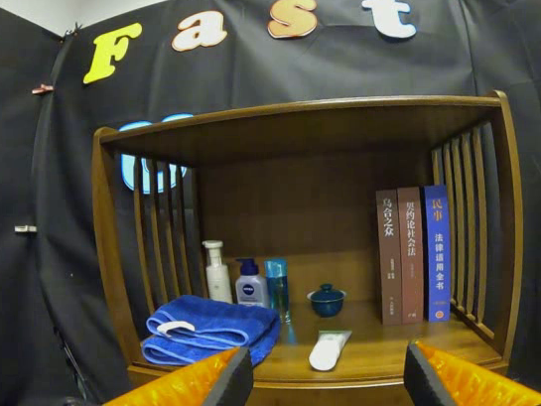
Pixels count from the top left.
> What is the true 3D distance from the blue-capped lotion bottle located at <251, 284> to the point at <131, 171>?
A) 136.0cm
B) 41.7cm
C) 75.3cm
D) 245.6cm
C
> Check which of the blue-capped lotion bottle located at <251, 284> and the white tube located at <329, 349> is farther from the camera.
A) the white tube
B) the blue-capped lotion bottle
B
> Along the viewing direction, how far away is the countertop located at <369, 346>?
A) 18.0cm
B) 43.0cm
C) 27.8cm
B
